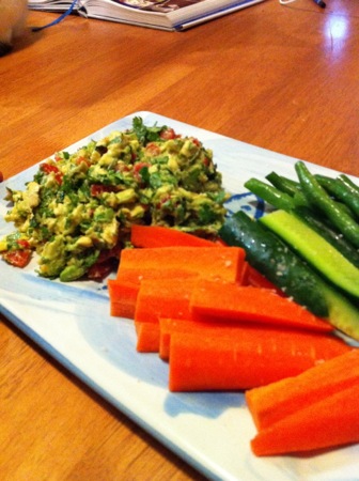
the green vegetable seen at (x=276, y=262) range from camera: 36.9 centimeters
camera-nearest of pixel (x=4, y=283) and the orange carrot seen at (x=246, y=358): the orange carrot seen at (x=246, y=358)
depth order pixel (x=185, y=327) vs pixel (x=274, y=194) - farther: pixel (x=274, y=194)
